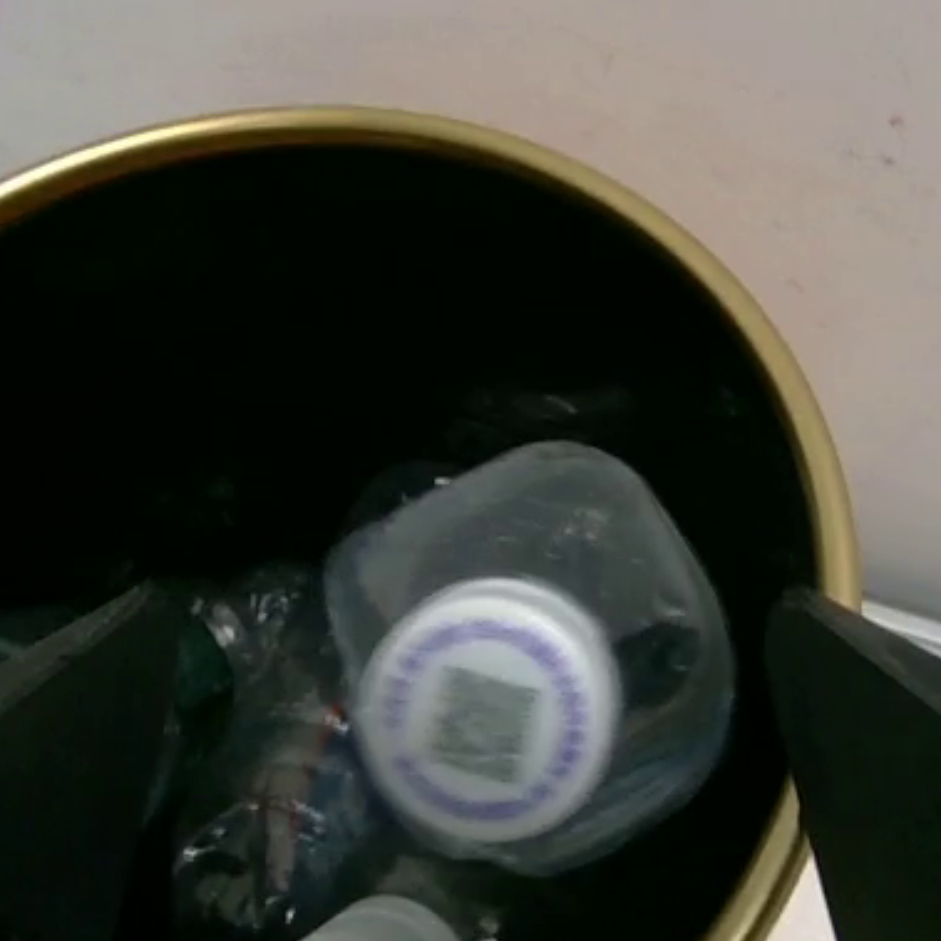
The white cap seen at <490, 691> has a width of 39 millimetres.
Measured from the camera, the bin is 269 millimetres away.
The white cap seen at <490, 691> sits 141 millimetres from the camera.
